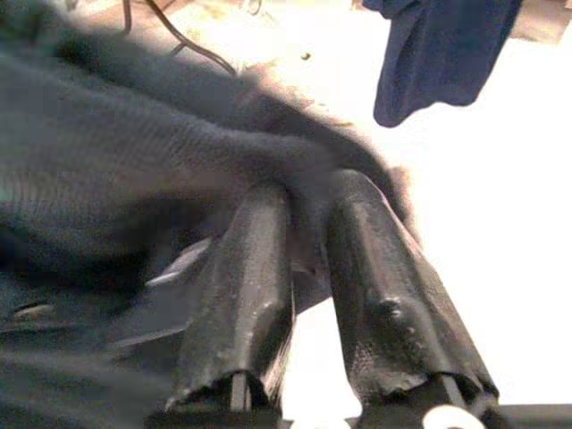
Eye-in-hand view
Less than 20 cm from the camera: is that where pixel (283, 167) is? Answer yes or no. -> Yes
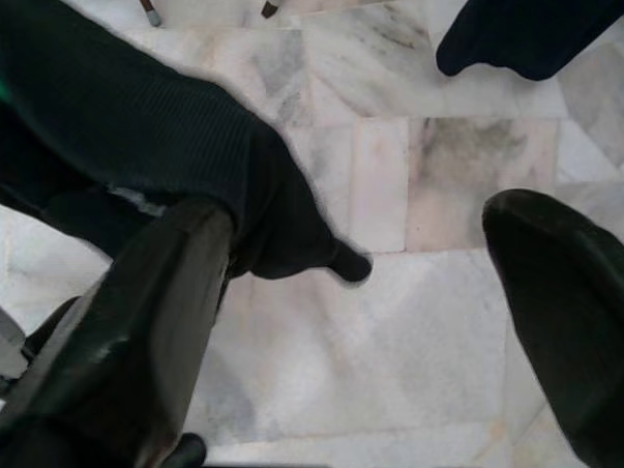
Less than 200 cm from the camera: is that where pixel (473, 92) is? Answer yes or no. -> Yes
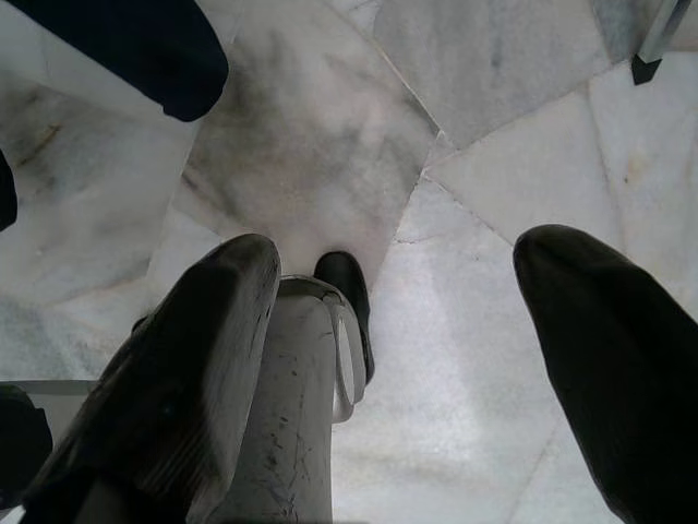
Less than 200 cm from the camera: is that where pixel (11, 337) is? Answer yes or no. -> Yes
